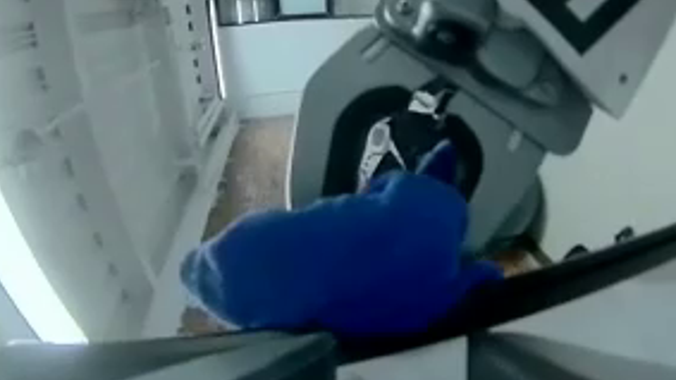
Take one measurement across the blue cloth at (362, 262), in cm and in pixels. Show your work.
Actual size ≈ 9.1 cm
Opposite edges: (219, 315), (468, 223)
Size in pixels = √((468 − 219)² + (315 − 223)²) = 265 px
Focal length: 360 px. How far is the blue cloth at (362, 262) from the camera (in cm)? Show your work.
Depth = focal length × actual size / size in pixels = 360 × 9.1 / 265 = 12.4 cm
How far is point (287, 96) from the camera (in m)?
5.005
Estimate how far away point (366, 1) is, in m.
4.850
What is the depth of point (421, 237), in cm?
11.6
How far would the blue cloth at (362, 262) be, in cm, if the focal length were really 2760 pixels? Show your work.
Depth = focal length × actual size / size in pixels = 2760 × 9.1 / 265 = 94.8 cm
